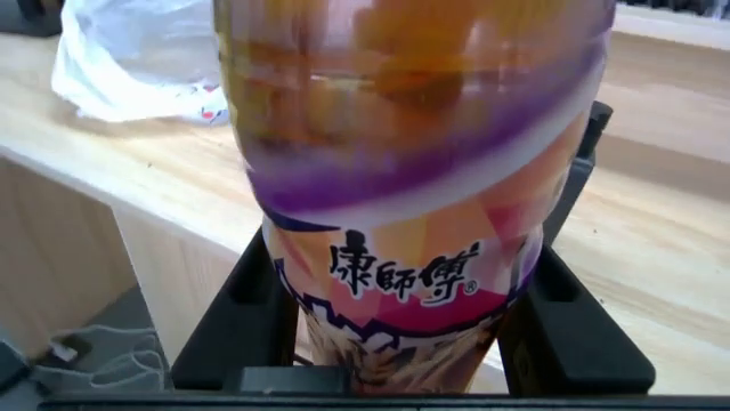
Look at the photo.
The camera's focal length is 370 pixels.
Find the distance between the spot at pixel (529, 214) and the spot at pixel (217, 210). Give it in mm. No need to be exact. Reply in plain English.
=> The distance of the spot at pixel (529, 214) from the spot at pixel (217, 210) is about 345 millimeters.
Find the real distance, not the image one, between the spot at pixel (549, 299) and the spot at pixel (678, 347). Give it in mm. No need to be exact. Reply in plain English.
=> In the real scene, the spot at pixel (549, 299) and the spot at pixel (678, 347) are separated by 301 millimeters, point to point.
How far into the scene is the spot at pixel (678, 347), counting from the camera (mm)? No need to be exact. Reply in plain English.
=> The range from the camera to the spot at pixel (678, 347) is 288 millimeters.
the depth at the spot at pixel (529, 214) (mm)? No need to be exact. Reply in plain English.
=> The z-distance from the camera to the spot at pixel (529, 214) is 66 millimeters.
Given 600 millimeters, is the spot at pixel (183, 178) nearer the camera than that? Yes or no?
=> yes
